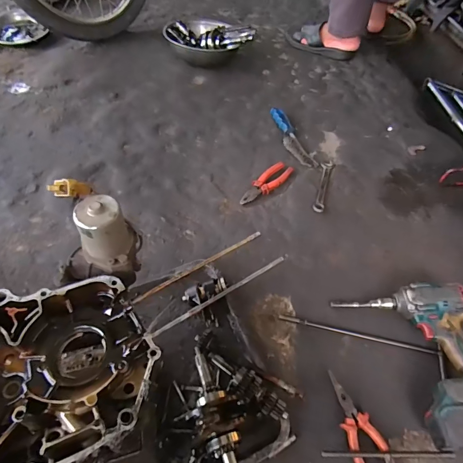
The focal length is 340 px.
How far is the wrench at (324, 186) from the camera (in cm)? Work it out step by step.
Edges: (328, 161), (316, 212)
Physical span across the line of sight: about 13.0 cm
Span in the image = sqrt((328 - 316)^2 + (212 - 161)^2) = 52 px
Distance from the camera = focal length * physical span / span in the image = 340 * 13.0 / 52 = 85.0 cm
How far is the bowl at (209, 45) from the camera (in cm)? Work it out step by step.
Edges: (162, 32), (256, 32)
Physical span across the line of sight: about 32.5 cm
Span in the image = 256 - 162 = 94 px
Distance from the camera = focal length * physical span / span in the image = 340 * 32.5 / 94 = 117.6 cm
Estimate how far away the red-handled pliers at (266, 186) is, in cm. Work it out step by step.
Edges: (241, 205), (289, 166)
Physical span across the line of sight: about 15.3 cm
Span in the image = sqrt((289 - 241)^2 + (205 - 166)^2) = 62 px
Distance from the camera = focal length * physical span / span in the image = 340 * 15.3 / 62 = 83.9 cm
